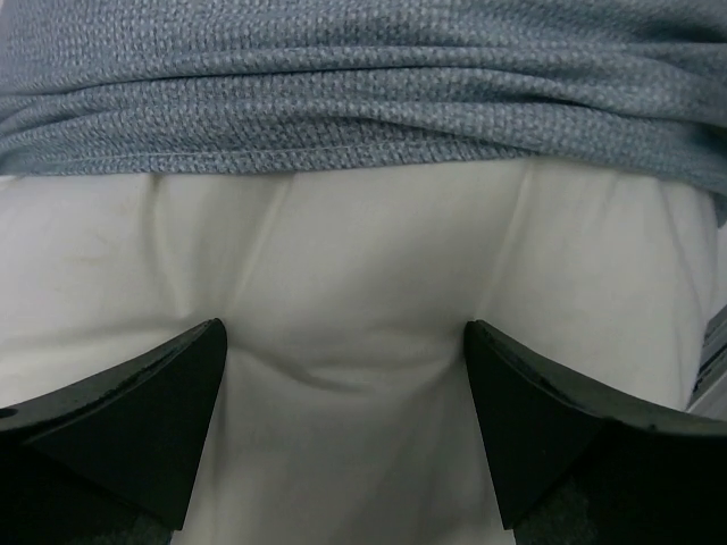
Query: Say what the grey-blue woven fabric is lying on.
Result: The white pillow
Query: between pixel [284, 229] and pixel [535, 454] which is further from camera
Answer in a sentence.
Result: Comparing pixel [284, 229] with pixel [535, 454], the object at greater depth is pixel [284, 229].
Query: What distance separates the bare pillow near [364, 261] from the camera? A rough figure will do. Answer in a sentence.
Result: The z-distance from the camera to the bare pillow near [364, 261] is 141 millimeters.
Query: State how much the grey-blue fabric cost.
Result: I can't tell from the photo how much the fabric cost.
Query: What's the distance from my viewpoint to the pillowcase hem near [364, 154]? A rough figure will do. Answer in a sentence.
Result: The photo places the pillowcase hem near [364, 154] at a depth of 139 millimeters.
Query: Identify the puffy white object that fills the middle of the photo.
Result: It looks like a white pillow.
